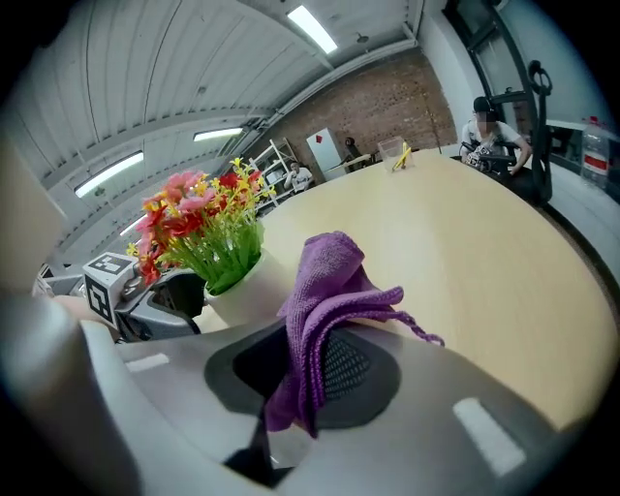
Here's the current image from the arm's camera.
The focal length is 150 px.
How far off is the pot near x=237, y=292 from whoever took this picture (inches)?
6.4 in
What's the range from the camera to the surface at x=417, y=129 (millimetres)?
2147 mm
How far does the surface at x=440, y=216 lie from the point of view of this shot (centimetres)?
17.9 cm
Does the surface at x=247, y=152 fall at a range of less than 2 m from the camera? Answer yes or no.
no
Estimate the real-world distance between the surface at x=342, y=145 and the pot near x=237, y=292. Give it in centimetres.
401.5 cm
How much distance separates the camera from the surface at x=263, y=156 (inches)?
148.6 in
